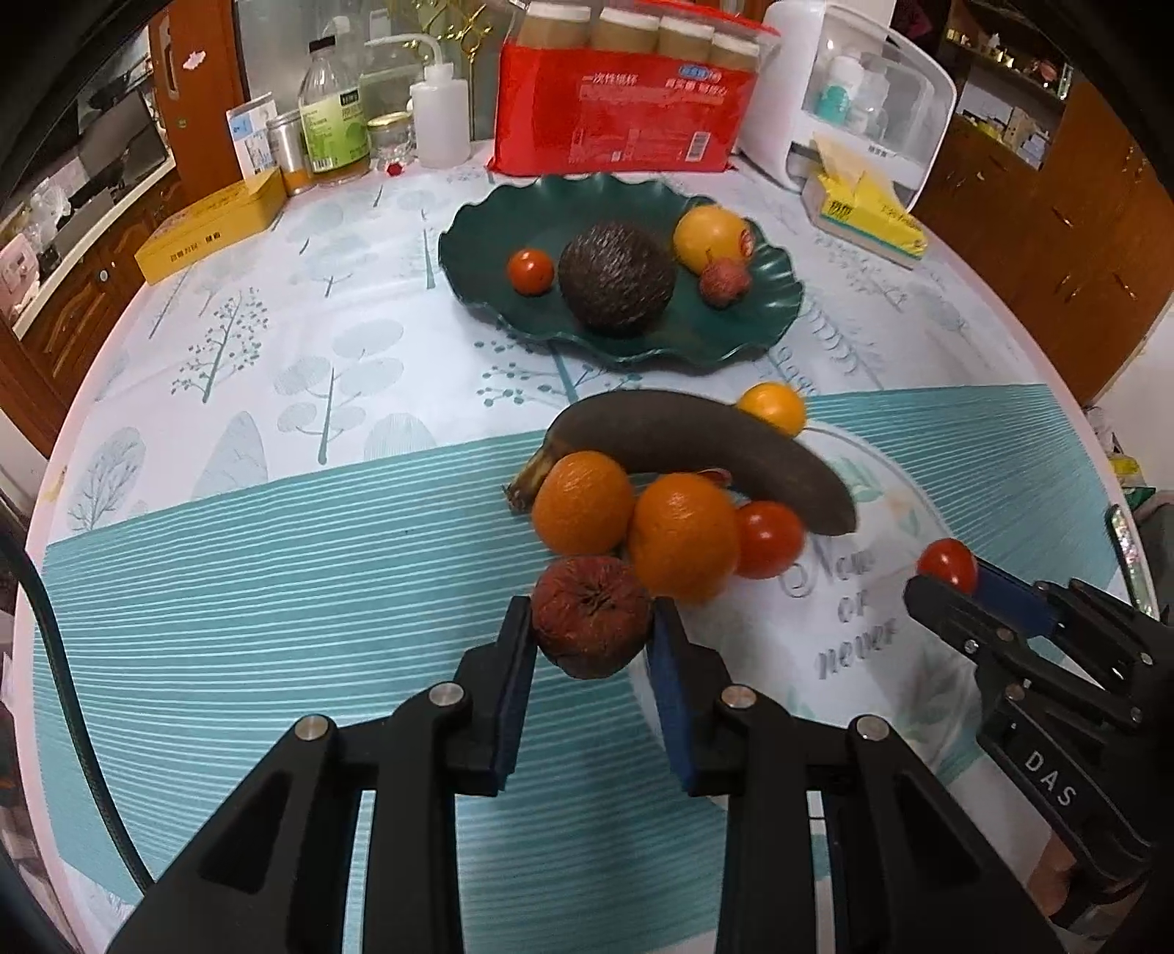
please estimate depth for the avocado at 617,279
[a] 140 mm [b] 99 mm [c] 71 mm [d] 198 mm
[d]
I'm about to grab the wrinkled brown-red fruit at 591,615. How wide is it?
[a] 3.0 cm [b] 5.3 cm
[a]
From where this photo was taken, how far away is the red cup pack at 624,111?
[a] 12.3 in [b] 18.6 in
[a]
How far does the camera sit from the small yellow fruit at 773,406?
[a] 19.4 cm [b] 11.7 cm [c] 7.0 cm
[a]
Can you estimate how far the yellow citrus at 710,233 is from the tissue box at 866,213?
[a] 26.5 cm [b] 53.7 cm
[a]
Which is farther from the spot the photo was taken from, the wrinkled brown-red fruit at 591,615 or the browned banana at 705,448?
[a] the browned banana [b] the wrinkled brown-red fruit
[a]
